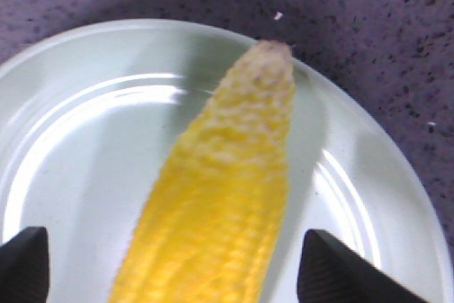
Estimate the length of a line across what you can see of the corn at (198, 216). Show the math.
True size ≈ 3.8 cm
Edge pixels: (148, 199), (275, 243)
Size in the image = sqrt((275 - 148)^2 + (243 - 199)^2) = 134 px
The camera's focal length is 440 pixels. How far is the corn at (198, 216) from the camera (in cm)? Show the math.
Distance from the camera = focal length * true size / size in the image = 440 * 3.8 / 134 = 12.5 cm
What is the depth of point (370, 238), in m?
0.15
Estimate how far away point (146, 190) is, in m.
0.18
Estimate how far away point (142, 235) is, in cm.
12.6
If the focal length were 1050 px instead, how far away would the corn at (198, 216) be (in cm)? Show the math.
Distance from the camera = focal length * true size / size in the image = 1050 * 3.8 / 134 = 29.8 cm
